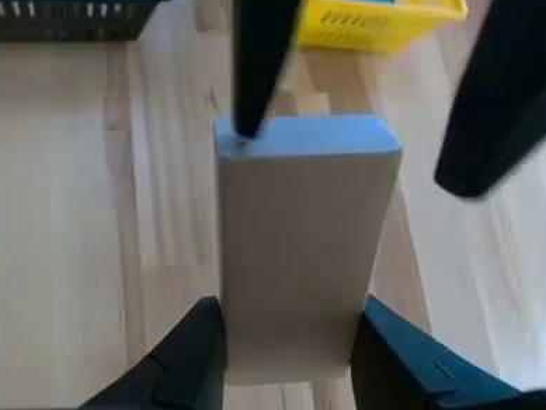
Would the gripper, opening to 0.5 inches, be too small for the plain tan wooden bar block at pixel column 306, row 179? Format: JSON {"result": true}
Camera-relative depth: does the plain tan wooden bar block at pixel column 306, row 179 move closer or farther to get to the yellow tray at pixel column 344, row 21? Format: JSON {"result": "farther"}
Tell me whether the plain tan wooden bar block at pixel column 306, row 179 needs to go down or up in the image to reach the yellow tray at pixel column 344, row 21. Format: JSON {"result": "up"}
